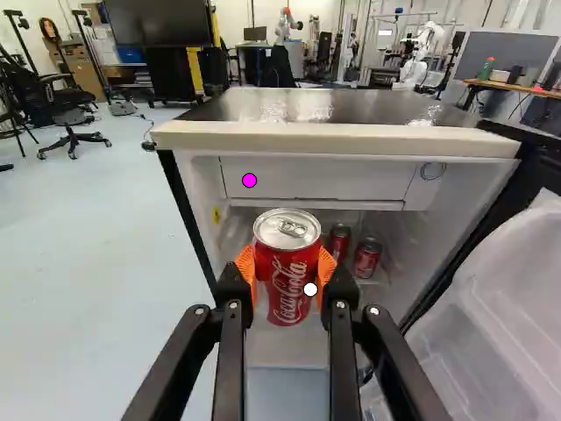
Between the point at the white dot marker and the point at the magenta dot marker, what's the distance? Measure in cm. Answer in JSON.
{"answer_cm": 23.1}
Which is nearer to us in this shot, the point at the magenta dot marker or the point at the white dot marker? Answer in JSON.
{"answer": "point at the white dot marker"}
